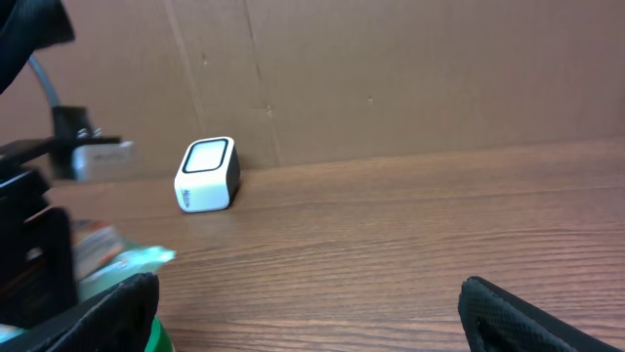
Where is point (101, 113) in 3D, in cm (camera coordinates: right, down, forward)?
(-44.0, -12.8, 66.3)

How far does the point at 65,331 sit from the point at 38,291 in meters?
0.166

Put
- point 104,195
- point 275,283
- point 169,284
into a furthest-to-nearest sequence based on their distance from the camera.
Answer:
point 104,195
point 169,284
point 275,283

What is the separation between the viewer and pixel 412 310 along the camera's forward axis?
0.297 m

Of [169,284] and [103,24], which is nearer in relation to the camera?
[169,284]

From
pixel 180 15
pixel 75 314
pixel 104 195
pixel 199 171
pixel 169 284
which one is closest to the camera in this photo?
pixel 75 314

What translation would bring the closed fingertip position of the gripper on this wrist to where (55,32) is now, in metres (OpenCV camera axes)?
(-0.138, -0.112, 0.076)

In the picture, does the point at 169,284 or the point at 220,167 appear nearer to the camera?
the point at 169,284

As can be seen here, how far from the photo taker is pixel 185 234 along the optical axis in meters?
0.479

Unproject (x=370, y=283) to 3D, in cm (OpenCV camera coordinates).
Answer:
(6.5, 11.5, 33.7)

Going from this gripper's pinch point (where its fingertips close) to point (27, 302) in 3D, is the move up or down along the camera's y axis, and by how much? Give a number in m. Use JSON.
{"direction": "down", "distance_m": 0.038}

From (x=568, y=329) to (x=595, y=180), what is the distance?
517 millimetres

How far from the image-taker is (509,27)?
1.633ft

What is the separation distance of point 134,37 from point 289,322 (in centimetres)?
57.4

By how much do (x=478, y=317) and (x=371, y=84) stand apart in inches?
20.57

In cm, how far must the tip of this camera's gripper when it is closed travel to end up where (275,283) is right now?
28.0

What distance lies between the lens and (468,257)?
1.140 feet

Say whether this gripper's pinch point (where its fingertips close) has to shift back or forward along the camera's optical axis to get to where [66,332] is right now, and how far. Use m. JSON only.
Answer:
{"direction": "back", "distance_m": 0.033}

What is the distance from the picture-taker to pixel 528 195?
0.434 m

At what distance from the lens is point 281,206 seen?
19.98 inches

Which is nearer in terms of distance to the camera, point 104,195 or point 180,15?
point 180,15

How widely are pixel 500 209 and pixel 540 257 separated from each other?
0.304 feet

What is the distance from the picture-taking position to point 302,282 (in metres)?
0.353

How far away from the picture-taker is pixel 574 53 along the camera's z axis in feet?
1.643

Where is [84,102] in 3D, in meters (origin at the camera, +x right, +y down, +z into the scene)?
(-0.471, -0.152, 0.657)

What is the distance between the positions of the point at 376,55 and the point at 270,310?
1.427ft

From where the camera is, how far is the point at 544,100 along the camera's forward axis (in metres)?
0.536
